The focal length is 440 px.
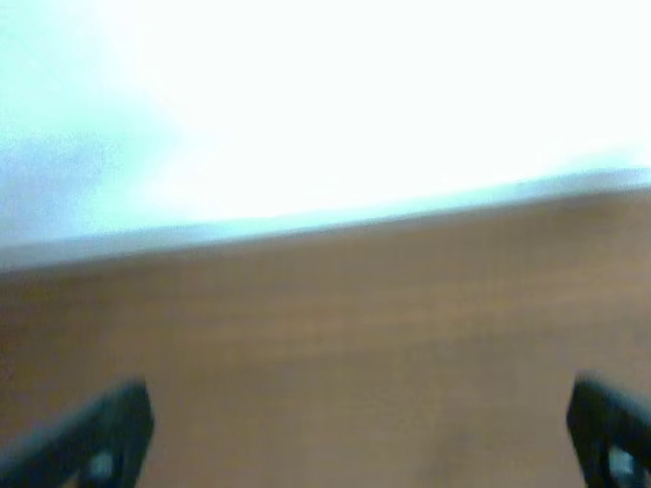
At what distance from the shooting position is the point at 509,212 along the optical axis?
48.6cm

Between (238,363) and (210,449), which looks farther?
(238,363)

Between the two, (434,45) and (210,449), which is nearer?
(434,45)

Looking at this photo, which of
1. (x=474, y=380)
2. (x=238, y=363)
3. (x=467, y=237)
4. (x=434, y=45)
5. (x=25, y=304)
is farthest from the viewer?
(x=25, y=304)

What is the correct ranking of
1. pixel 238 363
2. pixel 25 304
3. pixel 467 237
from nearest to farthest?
pixel 238 363 → pixel 467 237 → pixel 25 304

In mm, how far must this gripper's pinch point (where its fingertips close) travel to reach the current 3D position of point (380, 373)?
334

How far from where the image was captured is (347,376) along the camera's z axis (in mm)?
418

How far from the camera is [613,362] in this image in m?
0.377

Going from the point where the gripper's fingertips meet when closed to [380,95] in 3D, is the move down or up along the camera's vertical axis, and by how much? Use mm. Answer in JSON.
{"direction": "up", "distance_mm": 159}

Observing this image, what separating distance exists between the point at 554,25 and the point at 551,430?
12.96 inches

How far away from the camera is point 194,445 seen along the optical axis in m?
0.410

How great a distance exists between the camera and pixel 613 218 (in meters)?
0.455

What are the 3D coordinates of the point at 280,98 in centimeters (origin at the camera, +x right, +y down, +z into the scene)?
(-3.7, -12.1, 37.1)

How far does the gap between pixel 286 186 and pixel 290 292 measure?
0.113m

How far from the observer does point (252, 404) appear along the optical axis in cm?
42.1

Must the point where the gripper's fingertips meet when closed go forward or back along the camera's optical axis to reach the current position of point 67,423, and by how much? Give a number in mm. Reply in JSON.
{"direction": "back", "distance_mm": 20}

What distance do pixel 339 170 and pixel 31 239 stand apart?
0.358 metres

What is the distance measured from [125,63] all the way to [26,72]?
7.7cm

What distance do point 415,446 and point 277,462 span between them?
12.1 centimetres

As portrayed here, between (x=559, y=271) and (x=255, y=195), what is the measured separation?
12.78 inches

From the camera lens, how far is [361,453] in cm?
37.9

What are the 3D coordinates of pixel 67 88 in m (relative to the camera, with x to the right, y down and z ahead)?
(-0.203, -0.123, 0.365)

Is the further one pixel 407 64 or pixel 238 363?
pixel 238 363

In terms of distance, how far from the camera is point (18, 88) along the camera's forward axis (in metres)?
0.366

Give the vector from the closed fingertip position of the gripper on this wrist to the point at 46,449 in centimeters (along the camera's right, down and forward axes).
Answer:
(-4.9, -0.3, -2.5)

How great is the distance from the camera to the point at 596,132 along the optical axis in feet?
1.328

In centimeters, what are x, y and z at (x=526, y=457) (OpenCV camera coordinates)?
(16.8, 17.8, 35.0)
